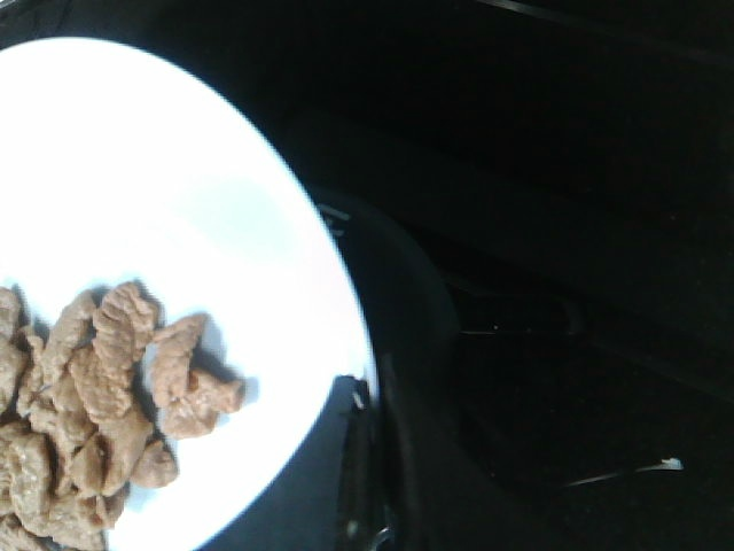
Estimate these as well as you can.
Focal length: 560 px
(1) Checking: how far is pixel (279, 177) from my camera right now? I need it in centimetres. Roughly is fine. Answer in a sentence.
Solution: The range from the camera to pixel (279, 177) is 13 cm.
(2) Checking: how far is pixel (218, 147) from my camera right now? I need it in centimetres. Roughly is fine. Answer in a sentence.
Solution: The range from the camera to pixel (218, 147) is 13 cm.
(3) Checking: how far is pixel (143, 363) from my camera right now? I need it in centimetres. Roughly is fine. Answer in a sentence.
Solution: The range from the camera to pixel (143, 363) is 16 cm.
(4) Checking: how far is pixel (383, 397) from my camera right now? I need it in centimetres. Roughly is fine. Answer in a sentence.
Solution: The range from the camera to pixel (383, 397) is 10 cm.
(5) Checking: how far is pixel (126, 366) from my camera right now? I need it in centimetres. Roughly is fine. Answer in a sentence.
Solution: The range from the camera to pixel (126, 366) is 16 cm.
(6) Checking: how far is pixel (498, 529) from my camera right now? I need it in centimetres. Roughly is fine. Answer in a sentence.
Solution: The range from the camera to pixel (498, 529) is 6 cm.
